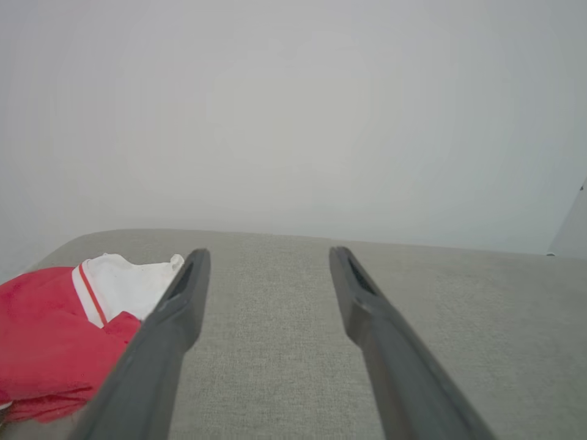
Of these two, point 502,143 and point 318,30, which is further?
point 502,143

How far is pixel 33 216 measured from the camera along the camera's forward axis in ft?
1.994

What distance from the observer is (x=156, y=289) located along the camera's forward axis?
0.327 metres

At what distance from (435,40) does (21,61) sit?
746 mm

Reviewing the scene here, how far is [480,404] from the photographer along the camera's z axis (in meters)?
0.248

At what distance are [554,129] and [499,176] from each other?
0.459ft

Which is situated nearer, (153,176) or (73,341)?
(73,341)

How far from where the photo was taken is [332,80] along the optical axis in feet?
1.819

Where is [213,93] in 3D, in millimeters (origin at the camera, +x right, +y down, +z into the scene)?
(-149, -232, 540)

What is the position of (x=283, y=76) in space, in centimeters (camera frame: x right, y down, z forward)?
(-1.9, -26.1, 54.2)

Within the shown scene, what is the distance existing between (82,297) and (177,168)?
37.5 cm

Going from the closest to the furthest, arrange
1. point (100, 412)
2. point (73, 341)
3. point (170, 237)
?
point (100, 412) → point (73, 341) → point (170, 237)

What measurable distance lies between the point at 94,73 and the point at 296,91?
1.206 ft

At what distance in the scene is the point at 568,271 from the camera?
47.1cm

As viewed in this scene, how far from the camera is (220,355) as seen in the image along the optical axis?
0.260 m

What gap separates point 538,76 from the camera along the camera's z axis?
59.2cm

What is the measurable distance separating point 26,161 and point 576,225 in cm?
125.0

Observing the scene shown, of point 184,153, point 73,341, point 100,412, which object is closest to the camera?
point 100,412

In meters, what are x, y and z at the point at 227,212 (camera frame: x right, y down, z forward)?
(-0.144, -0.015, 0.642)

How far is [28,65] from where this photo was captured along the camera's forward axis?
48.5cm

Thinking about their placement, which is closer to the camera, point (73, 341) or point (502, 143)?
point (73, 341)

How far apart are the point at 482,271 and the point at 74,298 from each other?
0.497 metres

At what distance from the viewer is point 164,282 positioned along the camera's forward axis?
1.107ft
